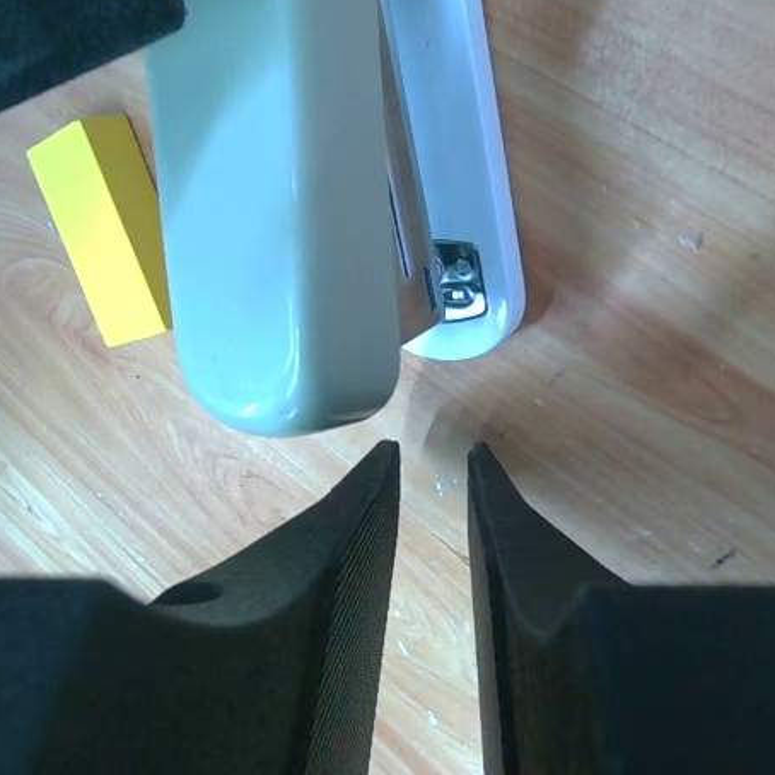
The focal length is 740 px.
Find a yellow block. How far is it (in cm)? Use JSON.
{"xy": [89, 168], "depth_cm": 16.2}
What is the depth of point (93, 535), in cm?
24.5
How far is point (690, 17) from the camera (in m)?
0.105
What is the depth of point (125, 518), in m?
0.230
